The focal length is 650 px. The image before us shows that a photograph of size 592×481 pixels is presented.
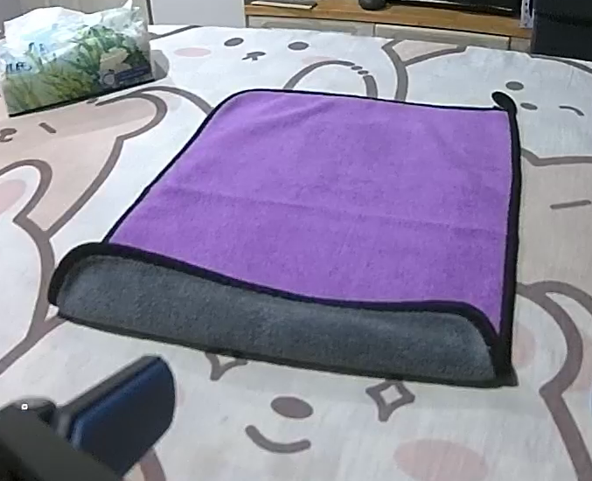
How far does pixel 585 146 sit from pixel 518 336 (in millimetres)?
254

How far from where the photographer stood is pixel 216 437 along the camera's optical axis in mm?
351

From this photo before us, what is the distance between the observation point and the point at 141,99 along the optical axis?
0.684m

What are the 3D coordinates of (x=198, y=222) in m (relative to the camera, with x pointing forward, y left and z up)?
(0.494, 0.074, 0.013)

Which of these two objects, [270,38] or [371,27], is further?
[371,27]

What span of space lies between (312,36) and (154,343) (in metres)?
0.502

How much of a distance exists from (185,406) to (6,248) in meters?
0.231

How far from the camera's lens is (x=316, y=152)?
56.1 cm

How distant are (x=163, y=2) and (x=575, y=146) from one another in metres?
2.260

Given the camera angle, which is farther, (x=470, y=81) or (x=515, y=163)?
(x=470, y=81)

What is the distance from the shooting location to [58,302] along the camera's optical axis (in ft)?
1.388

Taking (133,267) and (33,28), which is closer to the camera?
(133,267)

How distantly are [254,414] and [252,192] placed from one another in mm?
209

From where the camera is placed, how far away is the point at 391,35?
2228 mm

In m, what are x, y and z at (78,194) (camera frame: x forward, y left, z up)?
(0.547, 0.191, 0.038)

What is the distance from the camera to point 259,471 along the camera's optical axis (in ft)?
1.087

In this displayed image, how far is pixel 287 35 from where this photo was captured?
2.578ft

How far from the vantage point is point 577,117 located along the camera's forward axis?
0.593 meters

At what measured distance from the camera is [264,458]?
33.8 centimetres

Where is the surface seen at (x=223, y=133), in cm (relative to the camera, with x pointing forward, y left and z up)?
(59.5, 6.8, 9.8)

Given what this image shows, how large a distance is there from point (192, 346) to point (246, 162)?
205 millimetres

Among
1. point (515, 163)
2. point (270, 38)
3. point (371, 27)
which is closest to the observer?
point (515, 163)

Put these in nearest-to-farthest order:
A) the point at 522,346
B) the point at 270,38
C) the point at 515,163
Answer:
the point at 522,346 < the point at 515,163 < the point at 270,38
